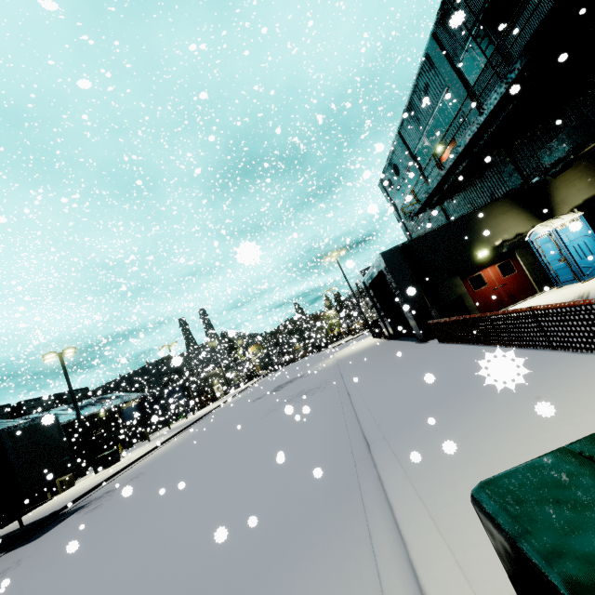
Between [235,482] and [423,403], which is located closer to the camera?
[423,403]

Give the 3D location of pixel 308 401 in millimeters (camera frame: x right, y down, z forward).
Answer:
(527, 5112, 14672)

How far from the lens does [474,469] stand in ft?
12.3

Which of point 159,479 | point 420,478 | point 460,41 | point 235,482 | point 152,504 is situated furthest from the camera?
point 460,41

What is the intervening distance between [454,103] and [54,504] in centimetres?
3275

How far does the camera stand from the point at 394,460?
186 inches

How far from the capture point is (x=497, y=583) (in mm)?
2307

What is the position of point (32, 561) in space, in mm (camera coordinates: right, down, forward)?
(-8267, 8209, 9266)

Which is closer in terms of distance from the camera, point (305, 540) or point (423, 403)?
point (305, 540)

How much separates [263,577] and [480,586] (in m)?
2.86

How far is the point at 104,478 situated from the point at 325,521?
19431 mm

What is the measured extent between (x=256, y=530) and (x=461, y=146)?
1619cm

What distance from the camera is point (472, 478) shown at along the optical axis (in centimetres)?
359

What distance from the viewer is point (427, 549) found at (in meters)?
2.84

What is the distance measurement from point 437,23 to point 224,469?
2341cm

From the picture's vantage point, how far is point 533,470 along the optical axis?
1723 millimetres

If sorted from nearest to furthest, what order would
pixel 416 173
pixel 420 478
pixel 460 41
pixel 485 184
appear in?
pixel 420 478 → pixel 460 41 → pixel 485 184 → pixel 416 173

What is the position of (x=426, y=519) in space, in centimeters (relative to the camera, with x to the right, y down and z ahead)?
(139, 240, 322)

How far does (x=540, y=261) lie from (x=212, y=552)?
1752 centimetres

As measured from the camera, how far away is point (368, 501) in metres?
4.39

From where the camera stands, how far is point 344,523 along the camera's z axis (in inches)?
168

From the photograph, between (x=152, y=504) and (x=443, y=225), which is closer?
(x=152, y=504)

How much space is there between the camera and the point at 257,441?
1138 cm
